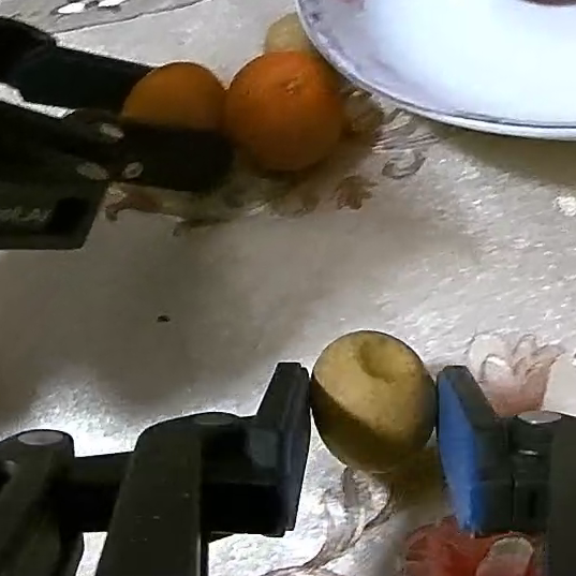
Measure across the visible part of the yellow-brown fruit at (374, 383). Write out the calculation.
True size: about 2.6 cm
Edge pixels: (374, 331), (374, 475)
Apparent size = 475 - 331 = 144 px
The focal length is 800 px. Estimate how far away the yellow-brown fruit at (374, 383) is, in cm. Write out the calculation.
Depth = focal length * true size / apparent size = 800 * 2.6 / 144 = 14.4 cm
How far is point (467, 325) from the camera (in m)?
0.19
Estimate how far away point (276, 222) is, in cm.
22.9
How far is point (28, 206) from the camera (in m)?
0.16
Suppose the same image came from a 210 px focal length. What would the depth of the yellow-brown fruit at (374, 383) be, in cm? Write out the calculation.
Depth = focal length * true size / apparent size = 210 * 2.6 / 144 = 3.8 cm
